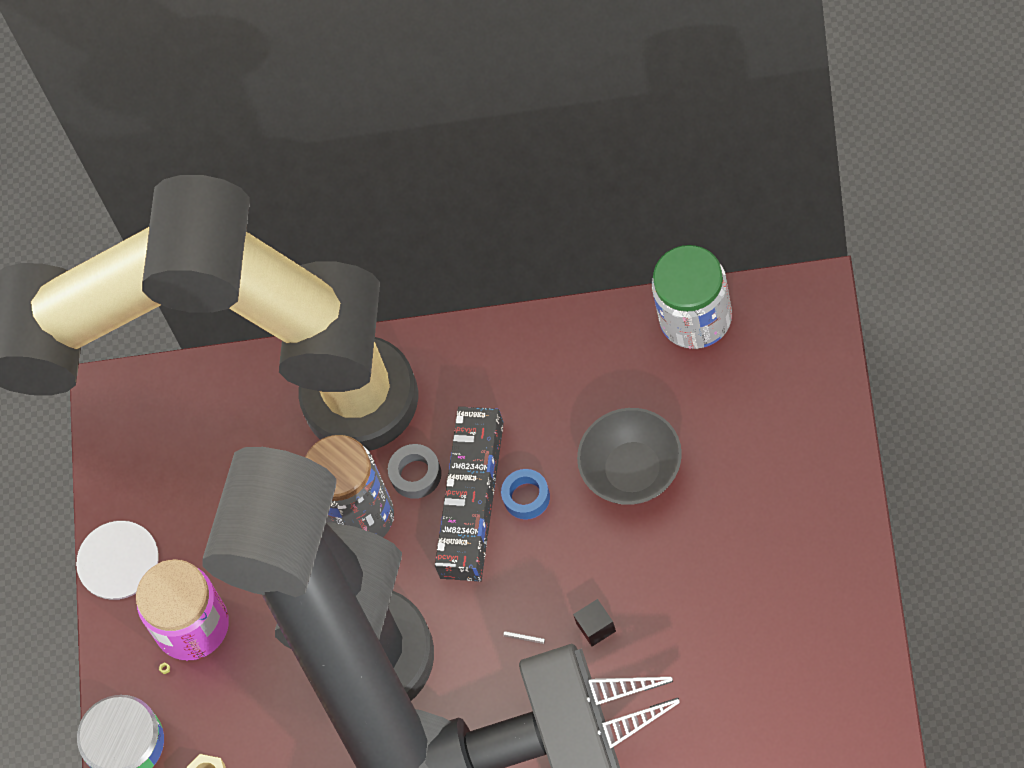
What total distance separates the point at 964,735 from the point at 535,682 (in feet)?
3.496

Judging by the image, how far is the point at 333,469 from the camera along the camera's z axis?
10.959ft

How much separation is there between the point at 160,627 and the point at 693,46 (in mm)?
929

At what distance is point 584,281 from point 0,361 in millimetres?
1149

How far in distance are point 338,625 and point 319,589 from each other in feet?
0.159

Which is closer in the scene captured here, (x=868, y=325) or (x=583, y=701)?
(x=583, y=701)

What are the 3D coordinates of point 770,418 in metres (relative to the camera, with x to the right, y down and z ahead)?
(0.271, 0.036, 3.452)

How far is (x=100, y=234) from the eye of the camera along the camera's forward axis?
4.630 m

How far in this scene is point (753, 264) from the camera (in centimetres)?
424.0

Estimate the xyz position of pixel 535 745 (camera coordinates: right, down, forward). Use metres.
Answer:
(0.023, 0.357, 3.254)

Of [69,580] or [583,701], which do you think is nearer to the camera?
[583,701]

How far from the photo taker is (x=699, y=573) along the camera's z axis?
3.391 metres

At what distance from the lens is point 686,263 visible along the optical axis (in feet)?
11.239

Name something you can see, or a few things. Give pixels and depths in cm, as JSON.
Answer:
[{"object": "jar", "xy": [181, 610], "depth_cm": 334.7}]

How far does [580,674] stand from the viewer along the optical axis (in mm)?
3255

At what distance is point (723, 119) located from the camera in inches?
153.24

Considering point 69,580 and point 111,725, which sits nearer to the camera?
point 111,725

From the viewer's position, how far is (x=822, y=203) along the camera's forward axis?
4105 millimetres
